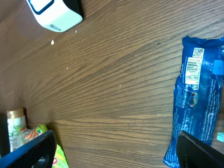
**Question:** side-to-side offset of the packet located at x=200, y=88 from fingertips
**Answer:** Right by 10.8 cm

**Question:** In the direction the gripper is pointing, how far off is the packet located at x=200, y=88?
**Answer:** Roughly 10.1 cm

